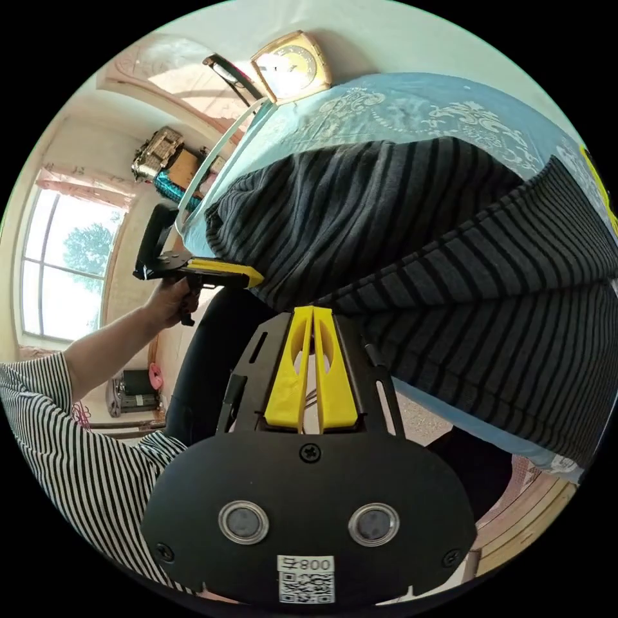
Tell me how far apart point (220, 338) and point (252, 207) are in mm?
284

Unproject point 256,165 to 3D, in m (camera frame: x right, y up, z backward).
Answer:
(-0.188, 0.529, -0.497)

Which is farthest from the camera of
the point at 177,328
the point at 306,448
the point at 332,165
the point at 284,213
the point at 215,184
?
the point at 177,328

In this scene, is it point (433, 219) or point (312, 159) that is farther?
point (312, 159)

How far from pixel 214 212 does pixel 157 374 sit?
382.7cm

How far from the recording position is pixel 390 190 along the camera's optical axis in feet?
0.557

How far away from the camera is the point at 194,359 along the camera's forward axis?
309 millimetres

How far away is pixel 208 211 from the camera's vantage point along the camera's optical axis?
0.434 m

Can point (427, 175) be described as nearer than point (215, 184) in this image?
Yes

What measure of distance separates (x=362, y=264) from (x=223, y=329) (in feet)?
0.941

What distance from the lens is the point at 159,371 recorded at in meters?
2.680

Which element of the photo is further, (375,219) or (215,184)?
(215,184)

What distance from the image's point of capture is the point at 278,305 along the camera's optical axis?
281 millimetres

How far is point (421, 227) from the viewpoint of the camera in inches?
6.91

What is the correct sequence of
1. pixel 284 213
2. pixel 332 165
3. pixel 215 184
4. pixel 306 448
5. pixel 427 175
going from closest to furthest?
pixel 306 448
pixel 427 175
pixel 332 165
pixel 284 213
pixel 215 184

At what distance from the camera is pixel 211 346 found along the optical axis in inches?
12.68

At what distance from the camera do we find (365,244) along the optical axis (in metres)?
0.207

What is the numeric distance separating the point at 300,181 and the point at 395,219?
0.194 meters

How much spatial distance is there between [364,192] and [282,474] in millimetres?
299

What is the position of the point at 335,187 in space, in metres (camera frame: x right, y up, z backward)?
(0.041, 0.202, -0.244)

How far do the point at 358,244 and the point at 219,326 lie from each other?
0.300 meters

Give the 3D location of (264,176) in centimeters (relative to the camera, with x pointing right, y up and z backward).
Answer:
(-9.9, 30.2, -32.1)

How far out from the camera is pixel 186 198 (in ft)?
2.107
